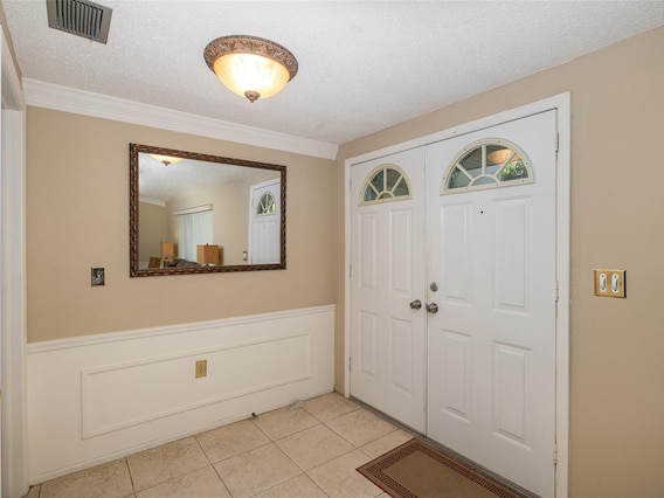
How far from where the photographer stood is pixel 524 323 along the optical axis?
1.95 m

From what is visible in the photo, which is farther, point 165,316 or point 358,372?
point 358,372

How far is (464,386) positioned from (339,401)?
130 centimetres

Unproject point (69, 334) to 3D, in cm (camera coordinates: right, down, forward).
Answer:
(-164, 54, 224)

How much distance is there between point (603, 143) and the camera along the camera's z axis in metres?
1.65

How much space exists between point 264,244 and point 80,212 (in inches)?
50.0

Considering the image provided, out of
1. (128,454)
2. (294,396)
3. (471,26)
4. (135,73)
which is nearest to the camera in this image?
(471,26)

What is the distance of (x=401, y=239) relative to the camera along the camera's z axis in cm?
269

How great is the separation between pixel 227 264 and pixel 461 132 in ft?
6.50

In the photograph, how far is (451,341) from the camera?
7.69ft

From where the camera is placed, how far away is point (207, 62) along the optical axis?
5.69 ft

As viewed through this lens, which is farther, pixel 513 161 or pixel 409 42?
pixel 513 161

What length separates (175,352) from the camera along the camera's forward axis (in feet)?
8.49

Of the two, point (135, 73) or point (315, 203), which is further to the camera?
point (315, 203)

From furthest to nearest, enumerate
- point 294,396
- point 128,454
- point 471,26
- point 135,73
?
point 294,396, point 128,454, point 135,73, point 471,26

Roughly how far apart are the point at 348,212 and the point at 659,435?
2.45m

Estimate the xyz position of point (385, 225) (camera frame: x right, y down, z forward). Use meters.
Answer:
(0.44, -0.20, 2.83)

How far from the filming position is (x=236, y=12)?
1431 mm

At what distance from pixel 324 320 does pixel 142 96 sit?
228 cm

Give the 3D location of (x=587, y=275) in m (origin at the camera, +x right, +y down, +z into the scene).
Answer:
(1.30, 0.13, 1.71)

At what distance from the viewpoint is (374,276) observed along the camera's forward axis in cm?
295

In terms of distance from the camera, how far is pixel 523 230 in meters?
1.96

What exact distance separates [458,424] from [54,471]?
2545 mm
